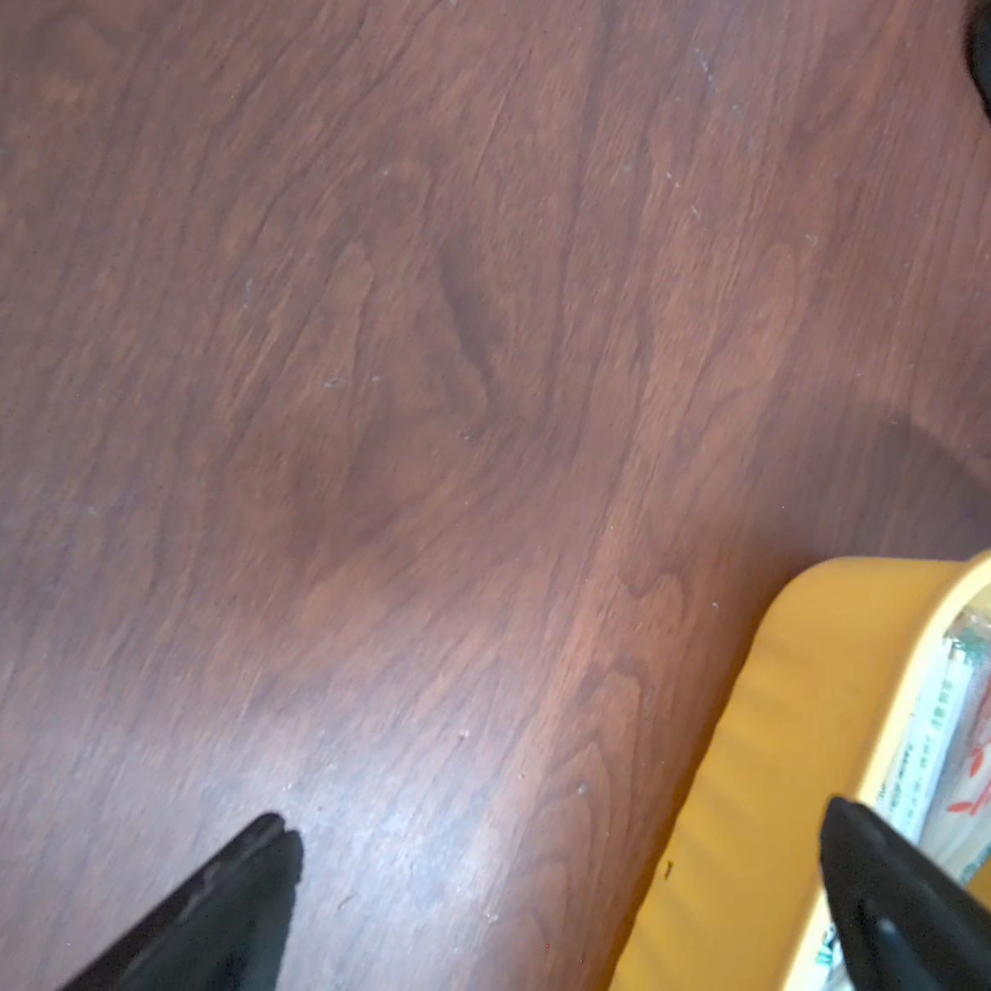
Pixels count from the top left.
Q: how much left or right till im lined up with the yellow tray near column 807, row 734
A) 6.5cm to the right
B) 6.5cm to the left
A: A) 6.5cm to the right
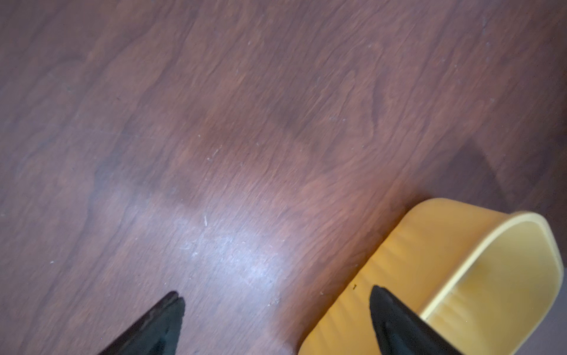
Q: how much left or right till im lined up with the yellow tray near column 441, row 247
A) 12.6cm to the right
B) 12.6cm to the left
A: A) 12.6cm to the right
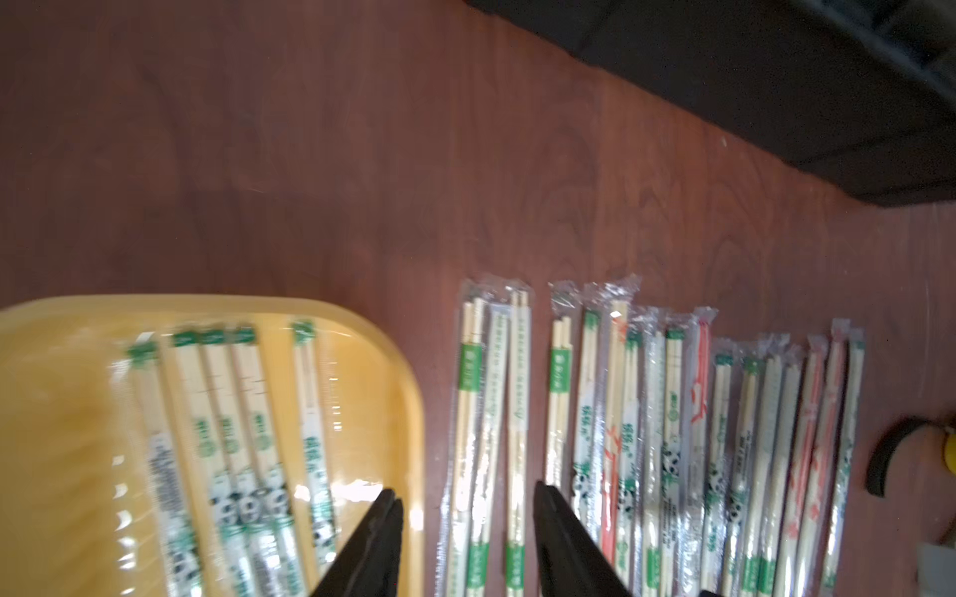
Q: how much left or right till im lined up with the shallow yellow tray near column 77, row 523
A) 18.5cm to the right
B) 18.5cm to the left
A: B) 18.5cm to the left
